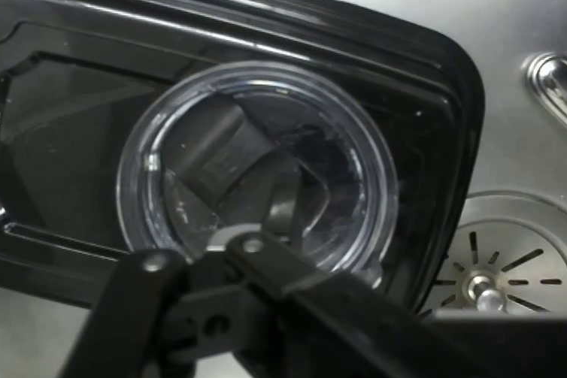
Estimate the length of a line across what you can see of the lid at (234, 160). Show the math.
Actual span: about 9.1 cm
Endpoints: (124, 147), (395, 181)
Span in pixels = sqrt((395 - 124)^2 + (181 - 147)^2) = 273 px
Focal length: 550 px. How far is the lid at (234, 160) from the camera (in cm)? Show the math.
Depth = focal length * actual span / span in pixels = 550 * 9.1 / 273 = 18.3 cm
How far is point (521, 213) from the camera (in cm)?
24.8
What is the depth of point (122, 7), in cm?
18.1
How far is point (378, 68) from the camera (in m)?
0.19
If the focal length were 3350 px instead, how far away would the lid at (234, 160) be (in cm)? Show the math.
Depth = focal length * actual span / span in pixels = 3350 * 9.1 / 273 = 111.7 cm
